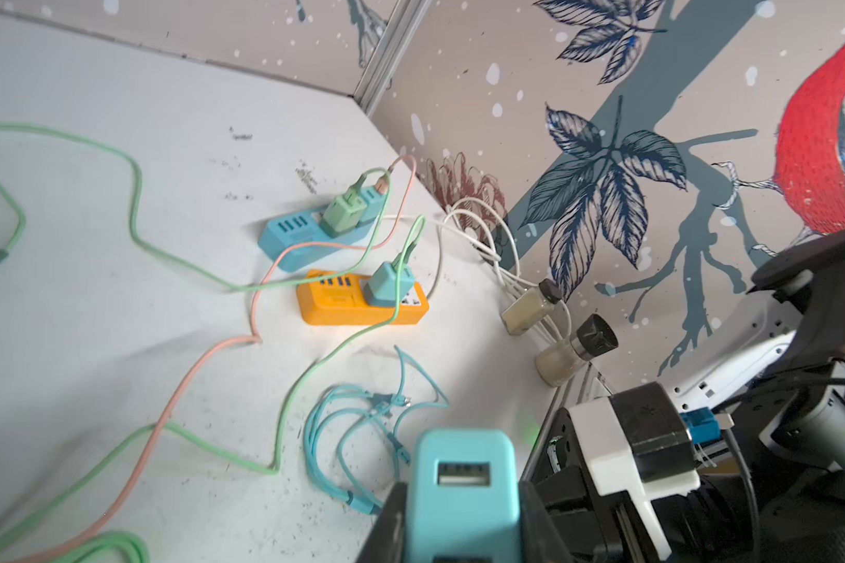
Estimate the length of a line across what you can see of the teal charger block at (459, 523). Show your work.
Real span ~ 2.5 cm
Edges: (406, 523), (520, 523)
Span in pixels = 520 - 406 = 114 px
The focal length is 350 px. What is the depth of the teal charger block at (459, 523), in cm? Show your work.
Depth = focal length * real span / span in pixels = 350 * 2.5 / 114 = 7.7 cm
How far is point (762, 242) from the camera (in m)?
0.566
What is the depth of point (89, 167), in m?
0.319
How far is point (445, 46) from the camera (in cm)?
71.9
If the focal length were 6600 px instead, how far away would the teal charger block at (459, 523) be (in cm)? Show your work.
Depth = focal length * real span / span in pixels = 6600 * 2.5 / 114 = 144.7 cm
